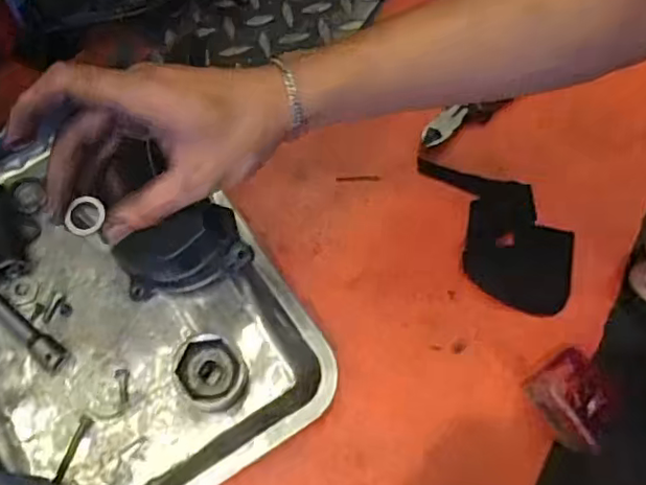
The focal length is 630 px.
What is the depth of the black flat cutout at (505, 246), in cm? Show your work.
Edges: (419, 157), (558, 313)
True size ≈ 17.8 cm
Apparent size = √((558 − 419)² + (313 − 157)²) = 209 px
Distance from the camera = focal length × true size ÷ apparent size = 630 × 17.8 ÷ 209 = 53.7 cm
